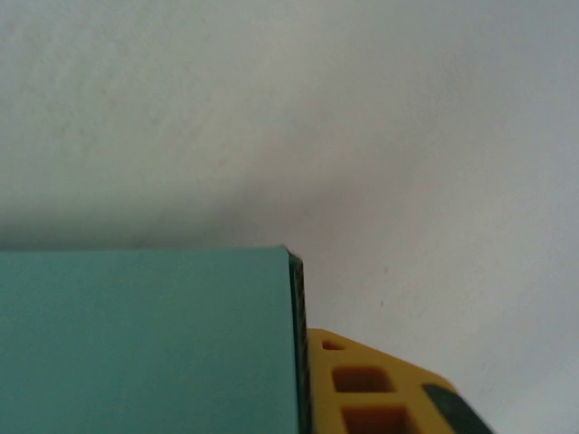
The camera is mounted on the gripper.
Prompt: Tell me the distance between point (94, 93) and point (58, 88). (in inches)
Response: Estimated: 0.3 in.

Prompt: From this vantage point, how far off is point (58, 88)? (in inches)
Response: Point (58, 88) sits about 3.2 in away.

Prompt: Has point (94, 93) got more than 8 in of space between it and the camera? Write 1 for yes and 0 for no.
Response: 0

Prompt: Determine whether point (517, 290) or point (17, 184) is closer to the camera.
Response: Pretty sure it's point (17, 184).

